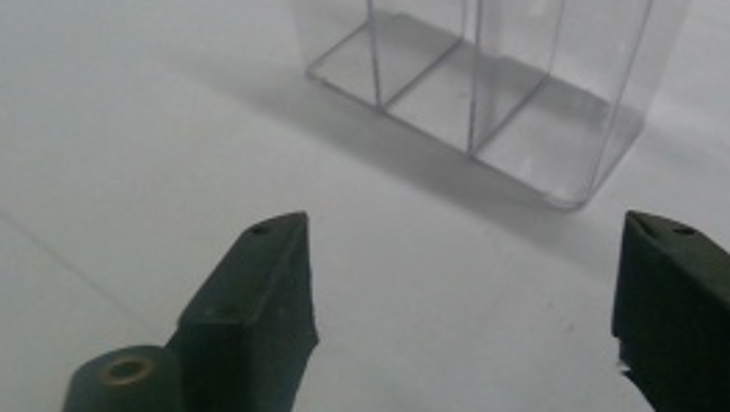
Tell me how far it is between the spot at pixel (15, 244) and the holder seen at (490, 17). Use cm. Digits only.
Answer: 17.2
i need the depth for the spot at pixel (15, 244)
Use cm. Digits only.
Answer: 21.1
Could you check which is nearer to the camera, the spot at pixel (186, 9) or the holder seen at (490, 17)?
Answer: holder seen at (490, 17)
